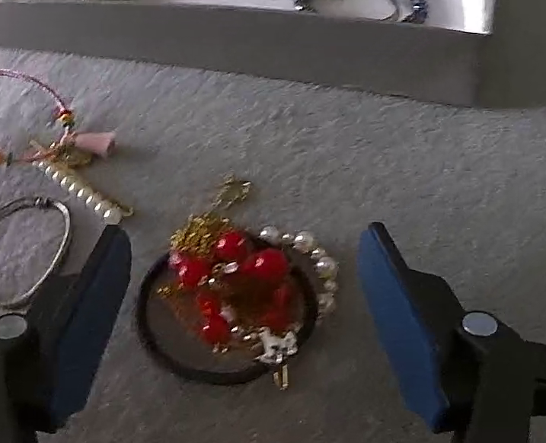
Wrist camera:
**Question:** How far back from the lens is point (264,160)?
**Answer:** 169 millimeters

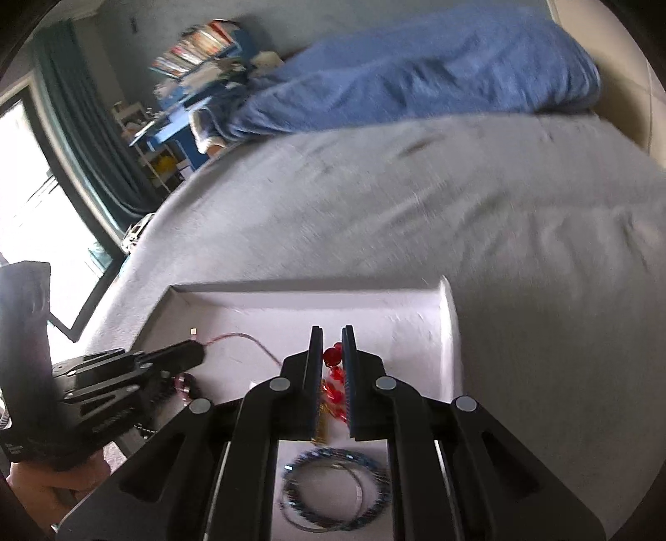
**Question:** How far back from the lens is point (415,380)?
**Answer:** 142 millimeters

